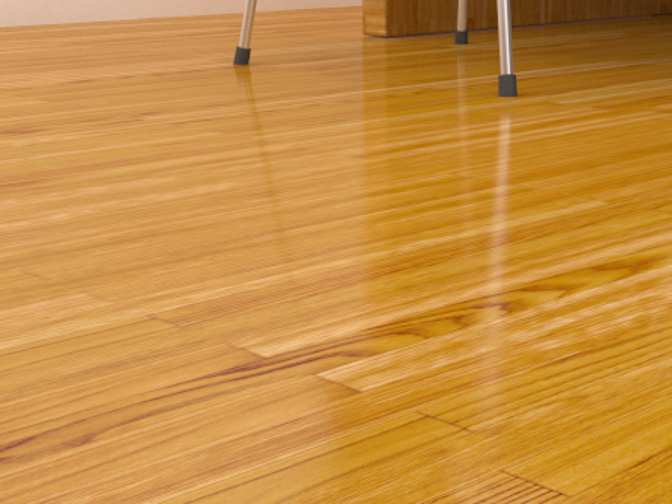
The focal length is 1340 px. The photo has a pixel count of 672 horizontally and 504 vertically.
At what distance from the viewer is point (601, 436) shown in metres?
0.42

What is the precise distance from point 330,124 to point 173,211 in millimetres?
331

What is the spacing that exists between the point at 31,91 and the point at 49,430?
3.01 feet

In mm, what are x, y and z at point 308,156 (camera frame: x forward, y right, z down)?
(931, -19, -66)

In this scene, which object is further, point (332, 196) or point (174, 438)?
point (332, 196)

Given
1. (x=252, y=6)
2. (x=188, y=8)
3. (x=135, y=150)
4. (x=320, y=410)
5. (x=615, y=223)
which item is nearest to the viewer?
(x=320, y=410)

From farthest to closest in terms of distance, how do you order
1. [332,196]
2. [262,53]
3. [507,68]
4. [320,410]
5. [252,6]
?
[262,53], [252,6], [507,68], [332,196], [320,410]

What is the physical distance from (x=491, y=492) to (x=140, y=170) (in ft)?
1.80

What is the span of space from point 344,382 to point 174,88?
883 millimetres

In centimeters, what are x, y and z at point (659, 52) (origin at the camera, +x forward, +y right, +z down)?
(163, 40, -25)

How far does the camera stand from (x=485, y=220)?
725mm

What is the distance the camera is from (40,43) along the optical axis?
1830 mm

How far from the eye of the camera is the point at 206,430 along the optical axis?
17.2 inches

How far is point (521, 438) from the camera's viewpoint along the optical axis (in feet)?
1.38

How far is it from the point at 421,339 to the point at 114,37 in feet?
4.84

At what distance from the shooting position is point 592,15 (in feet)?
7.03

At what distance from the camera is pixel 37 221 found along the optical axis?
74cm

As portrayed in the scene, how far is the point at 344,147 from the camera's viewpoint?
97 centimetres

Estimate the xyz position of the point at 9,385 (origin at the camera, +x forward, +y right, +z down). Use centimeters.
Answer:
(48, -11, 5)

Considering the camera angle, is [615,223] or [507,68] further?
[507,68]

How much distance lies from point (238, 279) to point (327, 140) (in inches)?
15.6

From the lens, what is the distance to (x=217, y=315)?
22.1 inches

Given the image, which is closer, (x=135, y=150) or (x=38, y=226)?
(x=38, y=226)
